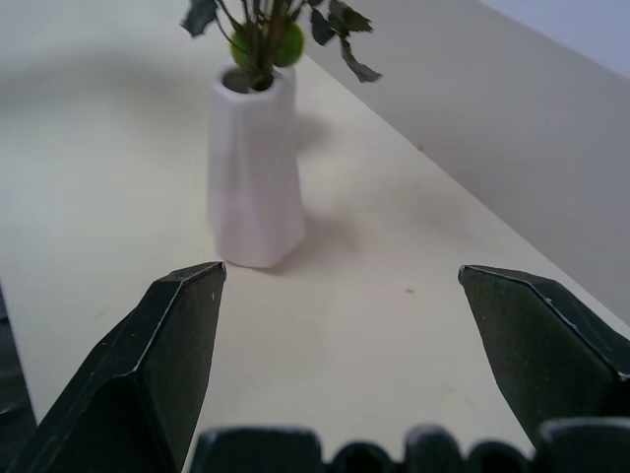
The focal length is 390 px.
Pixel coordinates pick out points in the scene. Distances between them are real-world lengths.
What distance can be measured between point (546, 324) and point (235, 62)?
21.2 cm

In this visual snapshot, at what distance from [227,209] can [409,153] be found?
25.0 centimetres

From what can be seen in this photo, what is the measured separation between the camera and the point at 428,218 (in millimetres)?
382

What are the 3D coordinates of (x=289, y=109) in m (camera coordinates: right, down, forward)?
(-0.013, -0.078, 0.240)

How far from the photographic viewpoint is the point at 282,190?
26.8 centimetres

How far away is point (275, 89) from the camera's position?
224mm

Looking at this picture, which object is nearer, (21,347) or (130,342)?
(130,342)

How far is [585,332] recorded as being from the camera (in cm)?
6.3

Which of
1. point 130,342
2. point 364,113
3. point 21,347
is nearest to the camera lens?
point 130,342

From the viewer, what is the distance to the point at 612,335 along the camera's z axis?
63 mm

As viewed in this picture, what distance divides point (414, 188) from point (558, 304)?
347mm

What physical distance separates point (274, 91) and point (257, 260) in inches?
5.25

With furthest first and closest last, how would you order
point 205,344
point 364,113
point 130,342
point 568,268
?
1. point 364,113
2. point 568,268
3. point 205,344
4. point 130,342

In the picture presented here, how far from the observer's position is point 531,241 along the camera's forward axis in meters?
0.38

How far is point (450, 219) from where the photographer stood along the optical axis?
38.4cm

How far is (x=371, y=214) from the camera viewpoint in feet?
1.23

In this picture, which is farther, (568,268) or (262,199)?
(568,268)

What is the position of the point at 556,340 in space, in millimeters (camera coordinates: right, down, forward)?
(43, 18, 67)

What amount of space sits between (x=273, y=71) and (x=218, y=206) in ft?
0.33

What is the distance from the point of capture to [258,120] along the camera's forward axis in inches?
8.85

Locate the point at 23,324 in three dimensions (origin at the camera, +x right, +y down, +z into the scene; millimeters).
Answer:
(-202, 62, 268)

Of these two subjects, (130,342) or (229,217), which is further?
(229,217)

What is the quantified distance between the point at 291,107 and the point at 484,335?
0.631 ft
